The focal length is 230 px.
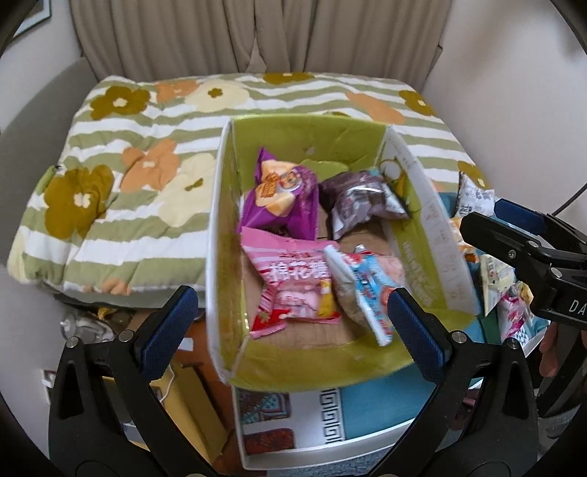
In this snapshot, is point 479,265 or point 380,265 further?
point 479,265

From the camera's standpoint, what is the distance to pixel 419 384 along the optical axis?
0.737 feet

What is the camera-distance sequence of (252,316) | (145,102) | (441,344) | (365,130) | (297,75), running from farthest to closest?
1. (297,75)
2. (145,102)
3. (365,130)
4. (252,316)
5. (441,344)

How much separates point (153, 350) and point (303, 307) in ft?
0.60

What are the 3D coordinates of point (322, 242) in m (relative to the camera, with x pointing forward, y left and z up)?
(0.281, -0.037, -0.019)

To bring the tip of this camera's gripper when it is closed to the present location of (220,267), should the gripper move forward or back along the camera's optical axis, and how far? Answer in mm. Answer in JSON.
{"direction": "forward", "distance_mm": 64}

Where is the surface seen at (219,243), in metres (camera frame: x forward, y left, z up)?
(0.198, 0.067, -0.015)

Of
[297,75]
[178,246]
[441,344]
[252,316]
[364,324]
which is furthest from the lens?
[297,75]

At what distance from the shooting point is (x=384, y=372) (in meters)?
0.14

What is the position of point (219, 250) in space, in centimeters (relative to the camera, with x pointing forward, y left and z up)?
(19.9, 6.7, -2.1)

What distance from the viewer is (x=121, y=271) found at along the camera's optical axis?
45.6cm

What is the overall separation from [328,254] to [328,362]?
0.12 m

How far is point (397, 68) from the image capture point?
42.35 inches

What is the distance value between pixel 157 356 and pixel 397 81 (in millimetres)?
1649

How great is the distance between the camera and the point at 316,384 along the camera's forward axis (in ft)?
0.44

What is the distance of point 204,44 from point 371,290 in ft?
3.94

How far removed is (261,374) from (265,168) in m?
0.24

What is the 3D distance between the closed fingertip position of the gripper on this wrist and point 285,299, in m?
0.10

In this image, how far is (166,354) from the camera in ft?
0.23

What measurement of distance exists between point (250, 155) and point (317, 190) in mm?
114

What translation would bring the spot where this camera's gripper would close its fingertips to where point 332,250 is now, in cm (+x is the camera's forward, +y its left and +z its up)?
(10.7, -4.2, 1.0)

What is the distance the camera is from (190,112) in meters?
0.80

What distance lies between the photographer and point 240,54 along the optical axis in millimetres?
865

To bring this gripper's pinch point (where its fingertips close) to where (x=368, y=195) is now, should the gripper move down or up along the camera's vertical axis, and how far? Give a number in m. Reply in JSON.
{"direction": "up", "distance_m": 0.078}

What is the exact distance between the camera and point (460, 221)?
32.4 cm

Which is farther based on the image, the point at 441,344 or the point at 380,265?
the point at 380,265

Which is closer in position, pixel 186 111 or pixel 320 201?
pixel 320 201
